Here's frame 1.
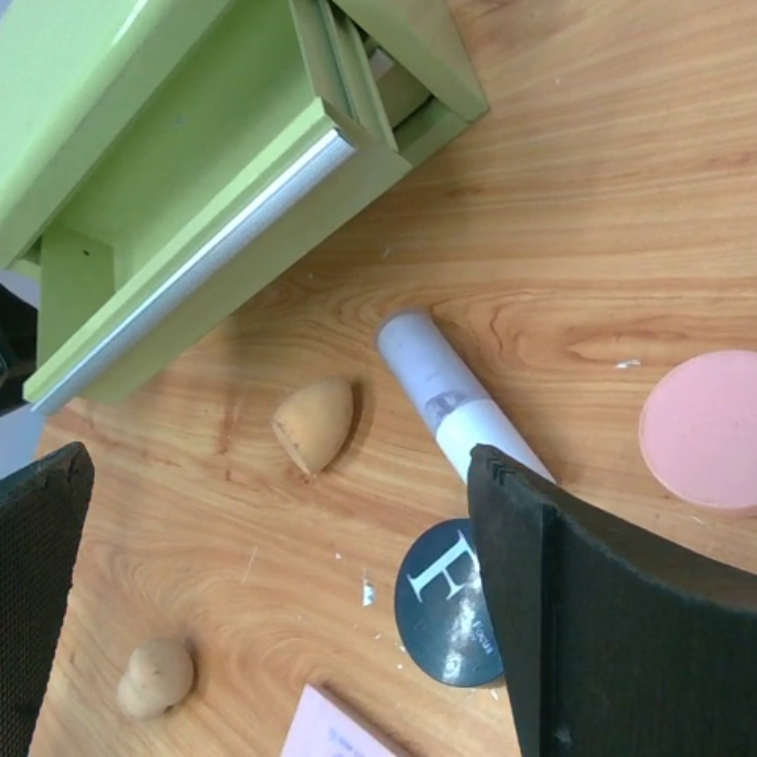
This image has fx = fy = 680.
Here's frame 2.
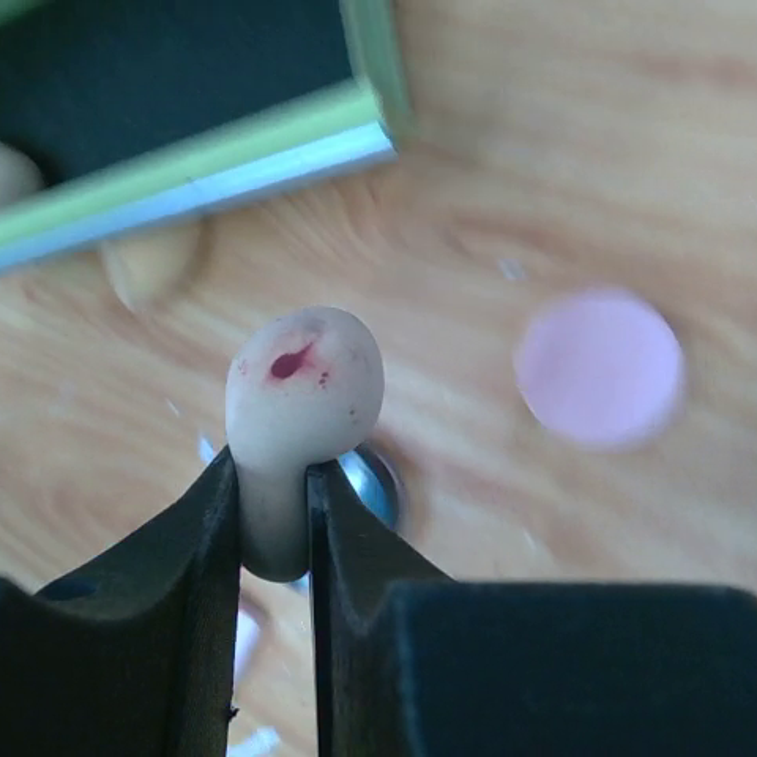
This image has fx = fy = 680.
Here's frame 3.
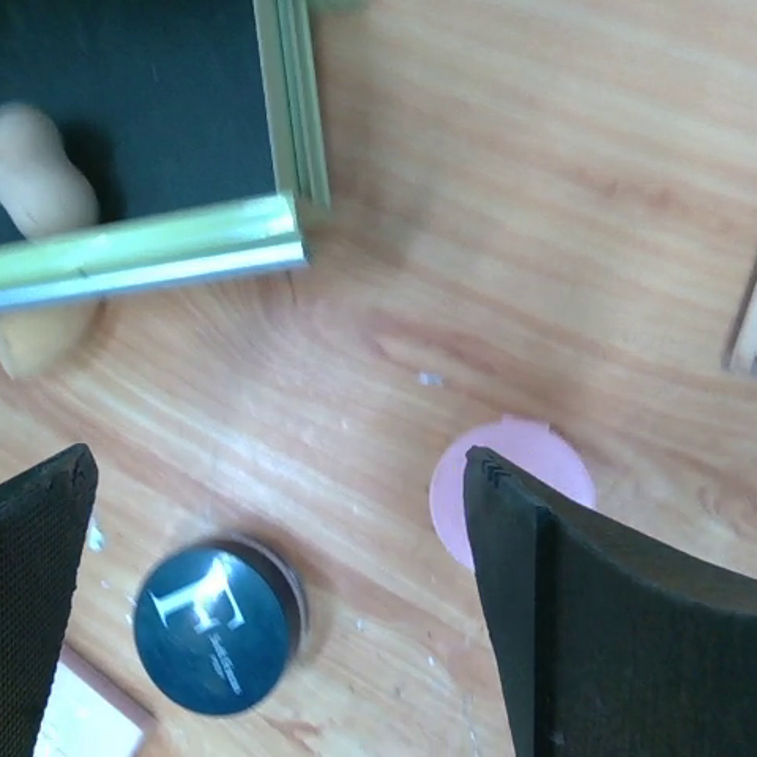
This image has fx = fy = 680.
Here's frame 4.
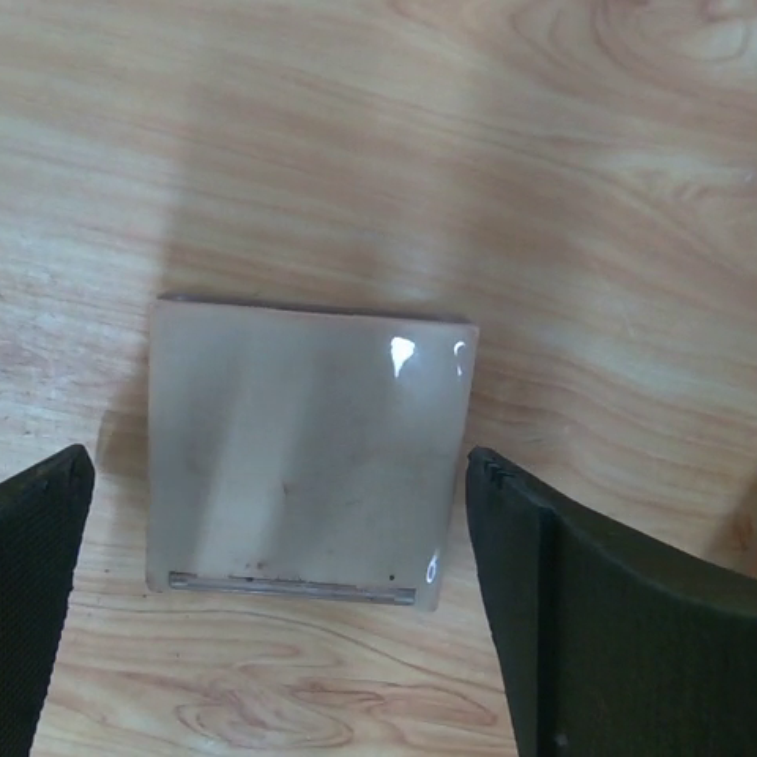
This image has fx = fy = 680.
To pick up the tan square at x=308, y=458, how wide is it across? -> 2.6 in
